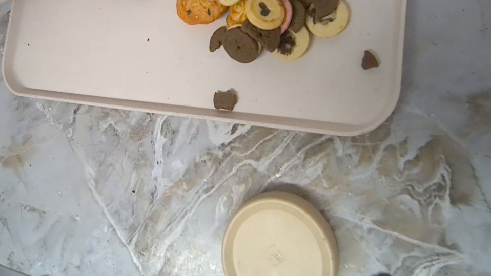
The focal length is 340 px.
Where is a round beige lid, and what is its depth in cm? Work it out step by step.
Pixel: (281, 246)
Opposite edges: (222, 257), (336, 257)
Span in pixels = 336 - 222 = 114 px
Real span: about 8.1 cm
Distance = focal length * real span / span in pixels = 340 * 8.1 / 114 = 24.2 cm
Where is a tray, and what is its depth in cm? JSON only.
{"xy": [100, 47], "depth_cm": 33.9}
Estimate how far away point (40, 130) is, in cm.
35.8
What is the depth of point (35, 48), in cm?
36.9
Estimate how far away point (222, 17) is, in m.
0.295
